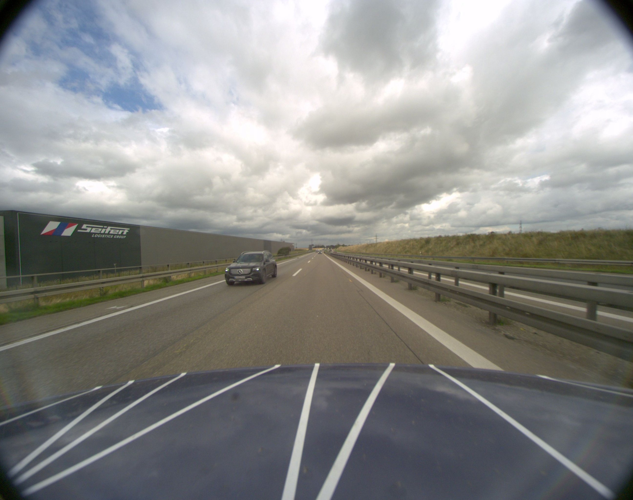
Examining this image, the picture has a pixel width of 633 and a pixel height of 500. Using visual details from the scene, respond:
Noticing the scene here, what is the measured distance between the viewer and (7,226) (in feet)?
150

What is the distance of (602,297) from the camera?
7149mm

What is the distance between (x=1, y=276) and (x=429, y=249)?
299 feet

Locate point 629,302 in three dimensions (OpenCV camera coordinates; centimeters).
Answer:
(923, 147, 657)

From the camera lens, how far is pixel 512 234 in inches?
1514

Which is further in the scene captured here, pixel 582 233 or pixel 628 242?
pixel 582 233

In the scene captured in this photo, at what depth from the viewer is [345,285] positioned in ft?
34.6

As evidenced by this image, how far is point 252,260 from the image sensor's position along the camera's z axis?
42.9ft

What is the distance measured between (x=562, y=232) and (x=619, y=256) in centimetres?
966

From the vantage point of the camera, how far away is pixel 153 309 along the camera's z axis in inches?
275

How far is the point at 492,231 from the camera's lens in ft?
142

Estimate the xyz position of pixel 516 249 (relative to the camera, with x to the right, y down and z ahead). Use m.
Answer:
(29.80, -0.40, 33.27)

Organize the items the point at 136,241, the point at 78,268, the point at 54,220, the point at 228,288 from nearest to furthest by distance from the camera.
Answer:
the point at 228,288, the point at 54,220, the point at 78,268, the point at 136,241

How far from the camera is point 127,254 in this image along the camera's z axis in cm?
7035

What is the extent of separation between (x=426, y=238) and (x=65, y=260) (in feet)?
306

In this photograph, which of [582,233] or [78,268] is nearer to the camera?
[582,233]

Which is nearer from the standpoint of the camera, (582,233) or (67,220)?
(582,233)

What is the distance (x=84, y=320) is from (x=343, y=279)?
10.2 meters

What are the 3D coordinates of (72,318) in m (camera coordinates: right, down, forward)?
(-7.15, 1.92, 6.49)

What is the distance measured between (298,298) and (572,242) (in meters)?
38.0

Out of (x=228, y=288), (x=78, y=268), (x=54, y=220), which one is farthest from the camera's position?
(x=78, y=268)

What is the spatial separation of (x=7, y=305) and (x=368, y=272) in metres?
15.7

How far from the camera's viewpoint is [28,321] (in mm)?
6094
